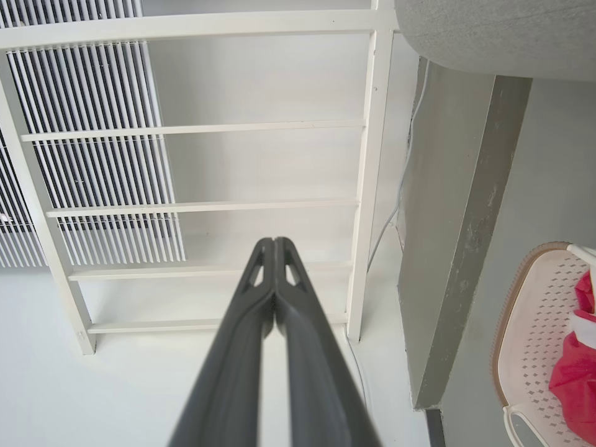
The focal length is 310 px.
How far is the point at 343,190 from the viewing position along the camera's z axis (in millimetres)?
1041

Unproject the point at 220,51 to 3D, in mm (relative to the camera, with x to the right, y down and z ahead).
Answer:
(-216, -485, 827)

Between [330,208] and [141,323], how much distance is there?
71.7cm

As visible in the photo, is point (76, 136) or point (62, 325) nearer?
point (76, 136)

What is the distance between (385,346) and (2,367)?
1.23 meters

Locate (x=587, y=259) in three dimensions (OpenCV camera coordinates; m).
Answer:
(0.319, 0.040, 0.356)

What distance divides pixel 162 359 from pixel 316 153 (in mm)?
824

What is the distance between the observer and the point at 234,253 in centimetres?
104.6

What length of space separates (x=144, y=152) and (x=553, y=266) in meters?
0.83

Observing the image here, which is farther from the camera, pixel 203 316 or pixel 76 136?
pixel 203 316

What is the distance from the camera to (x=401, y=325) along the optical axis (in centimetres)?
101.4

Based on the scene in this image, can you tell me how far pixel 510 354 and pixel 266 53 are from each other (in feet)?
2.86

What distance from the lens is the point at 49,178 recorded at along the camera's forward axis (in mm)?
718

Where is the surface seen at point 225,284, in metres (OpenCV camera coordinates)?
(-0.241, 0.203, 0.998)

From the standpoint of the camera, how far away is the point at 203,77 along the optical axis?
0.85 m

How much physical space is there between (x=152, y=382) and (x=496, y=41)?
1094 mm

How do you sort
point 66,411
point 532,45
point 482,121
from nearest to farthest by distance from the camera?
1. point 532,45
2. point 482,121
3. point 66,411

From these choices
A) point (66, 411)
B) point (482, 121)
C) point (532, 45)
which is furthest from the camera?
point (66, 411)

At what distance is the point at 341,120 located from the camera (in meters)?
0.71

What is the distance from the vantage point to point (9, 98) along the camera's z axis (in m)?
0.60

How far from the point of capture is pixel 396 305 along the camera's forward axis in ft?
3.39

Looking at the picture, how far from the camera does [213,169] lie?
3.164ft
